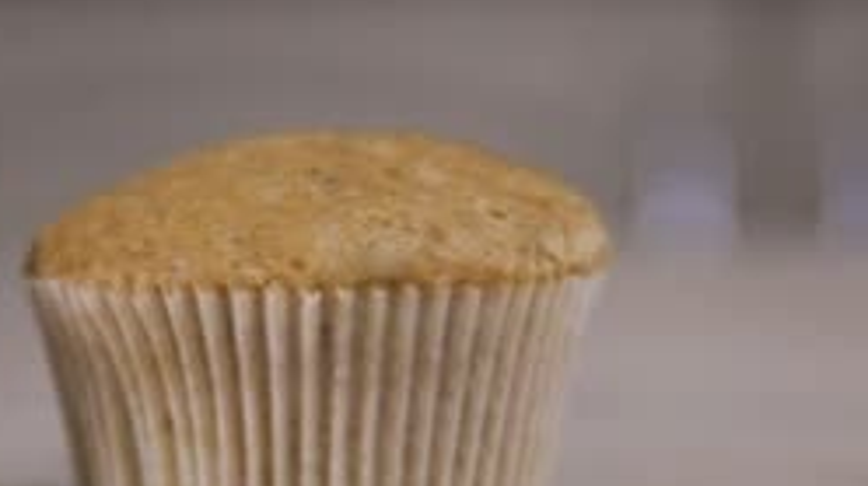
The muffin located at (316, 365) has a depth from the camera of 52.2 centimetres.
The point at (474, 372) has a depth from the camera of 52.8 centimetres.
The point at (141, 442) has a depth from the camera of 53.0 centimetres.
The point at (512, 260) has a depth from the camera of 52.3 centimetres.
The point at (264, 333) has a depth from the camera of 52.1 centimetres.
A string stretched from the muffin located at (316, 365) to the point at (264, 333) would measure 0.8 centimetres.
